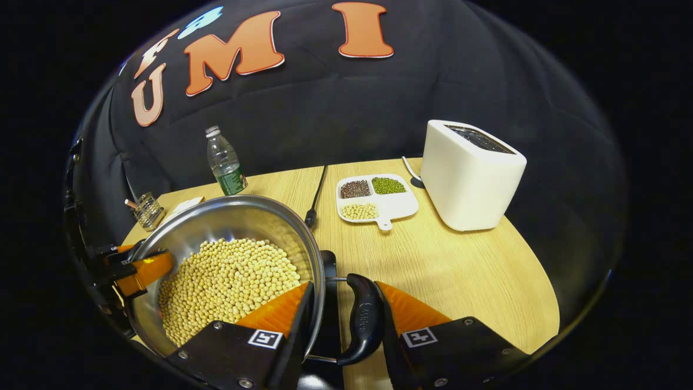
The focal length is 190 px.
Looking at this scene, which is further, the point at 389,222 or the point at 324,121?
the point at 324,121

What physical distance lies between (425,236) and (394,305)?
21.6cm

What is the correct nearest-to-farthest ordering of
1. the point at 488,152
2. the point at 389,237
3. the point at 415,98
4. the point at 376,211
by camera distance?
the point at 488,152
the point at 389,237
the point at 376,211
the point at 415,98

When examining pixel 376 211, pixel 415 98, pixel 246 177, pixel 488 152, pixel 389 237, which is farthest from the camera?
pixel 246 177

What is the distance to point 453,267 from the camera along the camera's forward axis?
22.0 cm

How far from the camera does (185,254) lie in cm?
17.4

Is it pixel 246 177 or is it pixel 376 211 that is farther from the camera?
pixel 246 177

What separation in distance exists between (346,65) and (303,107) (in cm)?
18.8

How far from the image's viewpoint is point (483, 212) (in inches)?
9.18

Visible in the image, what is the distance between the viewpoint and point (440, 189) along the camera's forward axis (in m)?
0.298

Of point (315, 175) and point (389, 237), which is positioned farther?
point (315, 175)

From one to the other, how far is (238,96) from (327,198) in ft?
1.471

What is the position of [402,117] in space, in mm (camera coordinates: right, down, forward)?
(173, -272, 520)

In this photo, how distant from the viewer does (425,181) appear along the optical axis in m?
0.378

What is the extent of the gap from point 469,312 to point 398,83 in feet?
2.003

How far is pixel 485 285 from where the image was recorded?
0.588 feet

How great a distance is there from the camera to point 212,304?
128 millimetres

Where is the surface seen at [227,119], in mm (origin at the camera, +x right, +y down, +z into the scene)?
(-373, -280, 467)

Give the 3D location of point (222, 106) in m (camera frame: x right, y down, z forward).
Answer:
(-0.383, -0.321, 0.433)

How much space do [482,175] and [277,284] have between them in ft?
0.912

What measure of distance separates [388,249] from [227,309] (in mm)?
234

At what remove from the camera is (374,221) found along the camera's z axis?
1.066 ft

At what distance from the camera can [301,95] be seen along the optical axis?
45.8 cm
